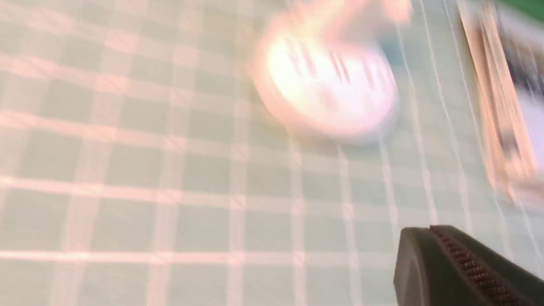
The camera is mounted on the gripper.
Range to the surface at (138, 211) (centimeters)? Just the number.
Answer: 24.0
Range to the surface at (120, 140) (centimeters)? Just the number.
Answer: 25.1
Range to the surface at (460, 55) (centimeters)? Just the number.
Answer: 47.8
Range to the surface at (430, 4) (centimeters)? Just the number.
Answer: 48.6
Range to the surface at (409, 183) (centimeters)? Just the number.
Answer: 35.8
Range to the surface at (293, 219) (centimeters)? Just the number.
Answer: 28.9
